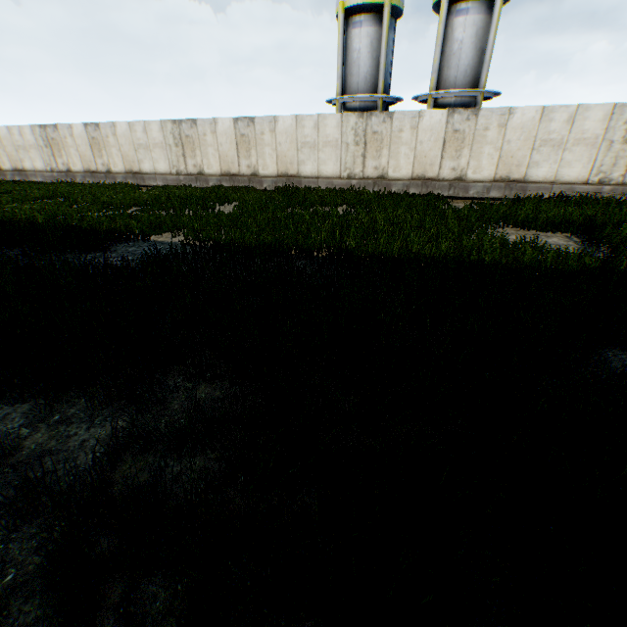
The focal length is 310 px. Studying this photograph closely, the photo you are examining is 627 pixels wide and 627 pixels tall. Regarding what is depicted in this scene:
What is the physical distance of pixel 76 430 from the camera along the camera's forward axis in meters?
2.87

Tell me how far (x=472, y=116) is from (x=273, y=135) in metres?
9.70

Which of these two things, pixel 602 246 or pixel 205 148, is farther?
pixel 205 148

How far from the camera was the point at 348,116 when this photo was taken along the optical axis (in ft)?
50.5

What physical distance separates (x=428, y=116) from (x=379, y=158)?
2.70m

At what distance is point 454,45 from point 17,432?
959 inches

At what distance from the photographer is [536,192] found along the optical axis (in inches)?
564

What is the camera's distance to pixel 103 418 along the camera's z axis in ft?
9.82

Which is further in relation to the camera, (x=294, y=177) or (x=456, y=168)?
(x=294, y=177)

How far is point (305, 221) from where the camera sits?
29.8 ft

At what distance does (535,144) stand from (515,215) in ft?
21.3

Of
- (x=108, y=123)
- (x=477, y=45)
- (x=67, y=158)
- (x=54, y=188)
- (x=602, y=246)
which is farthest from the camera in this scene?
(x=67, y=158)

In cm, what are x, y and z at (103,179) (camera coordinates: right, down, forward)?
(-1455, -926, 2170)

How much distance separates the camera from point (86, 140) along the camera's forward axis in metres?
20.8

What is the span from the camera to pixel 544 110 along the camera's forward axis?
1305 cm

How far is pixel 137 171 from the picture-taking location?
20.6m

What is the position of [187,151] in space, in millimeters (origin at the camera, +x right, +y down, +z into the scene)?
(-7573, -9754, 18859)

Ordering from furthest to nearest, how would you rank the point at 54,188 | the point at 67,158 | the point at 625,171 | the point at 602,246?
the point at 67,158, the point at 54,188, the point at 625,171, the point at 602,246

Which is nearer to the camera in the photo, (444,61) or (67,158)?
(444,61)

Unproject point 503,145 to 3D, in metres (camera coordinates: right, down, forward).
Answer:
(8.46, -7.50, 13.99)

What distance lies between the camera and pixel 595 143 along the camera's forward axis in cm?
1301

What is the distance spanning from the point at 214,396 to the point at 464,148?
53.2 ft

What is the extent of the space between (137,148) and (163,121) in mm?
2728
